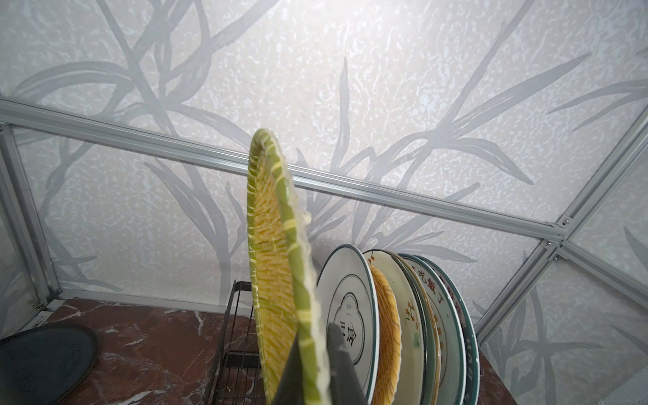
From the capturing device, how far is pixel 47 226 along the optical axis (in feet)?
1.59

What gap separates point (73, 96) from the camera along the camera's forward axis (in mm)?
389

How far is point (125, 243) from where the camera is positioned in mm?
522

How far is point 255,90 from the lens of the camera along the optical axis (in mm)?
411

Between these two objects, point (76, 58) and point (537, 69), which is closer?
point (76, 58)

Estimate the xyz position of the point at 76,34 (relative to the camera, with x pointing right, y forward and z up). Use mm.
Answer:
(-375, 355, 247)

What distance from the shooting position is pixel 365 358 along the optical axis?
0.761ft

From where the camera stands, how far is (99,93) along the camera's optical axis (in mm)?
391

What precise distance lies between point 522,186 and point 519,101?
0.19m

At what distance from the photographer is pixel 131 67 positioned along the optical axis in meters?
0.38

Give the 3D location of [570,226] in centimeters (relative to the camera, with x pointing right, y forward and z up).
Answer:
(62.9, 56.2, -5.3)

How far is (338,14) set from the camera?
14.67 inches

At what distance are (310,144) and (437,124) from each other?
10.32 inches

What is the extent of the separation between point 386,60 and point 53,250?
2.637 feet

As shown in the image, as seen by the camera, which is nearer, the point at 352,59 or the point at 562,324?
the point at 352,59

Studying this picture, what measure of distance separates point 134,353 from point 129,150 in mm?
385

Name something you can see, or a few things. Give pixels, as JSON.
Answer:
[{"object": "upright woven yellow-green plate", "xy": [273, 245]}]

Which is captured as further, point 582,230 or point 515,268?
point 515,268
